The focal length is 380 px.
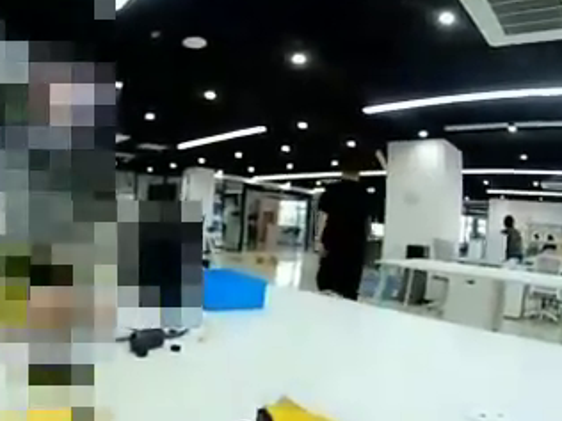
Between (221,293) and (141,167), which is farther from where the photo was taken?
(141,167)

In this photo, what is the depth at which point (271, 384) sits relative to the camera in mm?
575

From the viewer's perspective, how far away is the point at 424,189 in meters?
5.953

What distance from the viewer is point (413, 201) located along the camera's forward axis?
19.813 feet

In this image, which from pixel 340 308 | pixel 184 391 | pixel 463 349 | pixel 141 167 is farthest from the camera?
pixel 141 167

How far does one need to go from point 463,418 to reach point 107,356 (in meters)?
0.614

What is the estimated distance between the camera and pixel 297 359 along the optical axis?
2.314 feet

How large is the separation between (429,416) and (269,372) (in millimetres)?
297

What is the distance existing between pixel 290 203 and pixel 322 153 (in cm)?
101.7

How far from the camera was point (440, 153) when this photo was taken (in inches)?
230.54

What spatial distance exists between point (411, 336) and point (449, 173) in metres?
5.703

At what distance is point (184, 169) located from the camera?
5.443 metres

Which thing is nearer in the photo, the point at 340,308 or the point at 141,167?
the point at 340,308

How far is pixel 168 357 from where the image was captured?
63.0 centimetres

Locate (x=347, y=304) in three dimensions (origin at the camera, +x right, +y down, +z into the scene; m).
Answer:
(0.247, 0.327, 1.296)

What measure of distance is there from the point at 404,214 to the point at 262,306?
17.864ft

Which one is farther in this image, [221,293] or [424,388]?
[221,293]

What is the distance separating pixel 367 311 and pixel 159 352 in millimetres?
765

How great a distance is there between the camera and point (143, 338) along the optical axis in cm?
61.1

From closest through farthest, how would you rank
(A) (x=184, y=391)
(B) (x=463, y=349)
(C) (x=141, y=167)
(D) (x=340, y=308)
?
1. (A) (x=184, y=391)
2. (B) (x=463, y=349)
3. (D) (x=340, y=308)
4. (C) (x=141, y=167)

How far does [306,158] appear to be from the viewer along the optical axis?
611.8cm

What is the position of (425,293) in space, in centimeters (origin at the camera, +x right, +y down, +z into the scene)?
(231.2, 123.2, 545.7)

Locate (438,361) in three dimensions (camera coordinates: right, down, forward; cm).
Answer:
(36.5, 31.7, 73.3)
